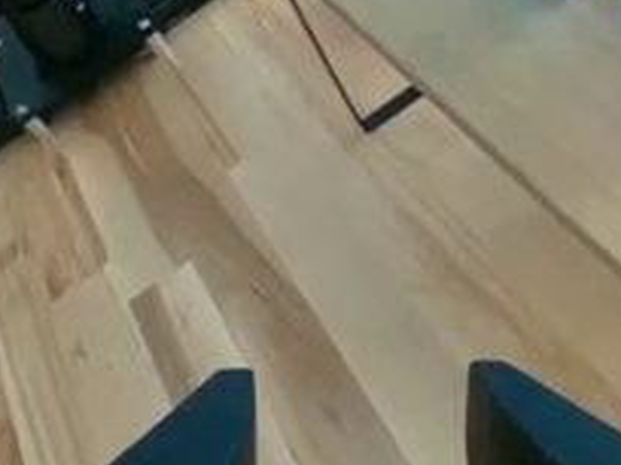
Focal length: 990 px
measured distance pixel (x=515, y=192) to pixel (x=184, y=89) (centimetres): 26.9
measured distance pixel (x=607, y=284) to pixel (x=369, y=223) (centimetres): 13.3
measured distance pixel (x=168, y=156) to pixel (x=558, y=156) (centimetres): 36.9
pixel (x=515, y=192) z-depth (centimetres): 50.0
camera-to-pixel (x=184, y=89) distance (centimetres): 67.5
farther of pixel (x=558, y=156) and pixel (x=369, y=223): pixel (x=369, y=223)
additional distance pixel (x=168, y=156) beyond pixel (x=607, y=284) (centimetres): 19.0
sensor-to-pixel (x=497, y=189) distance (centimetres): 50.6
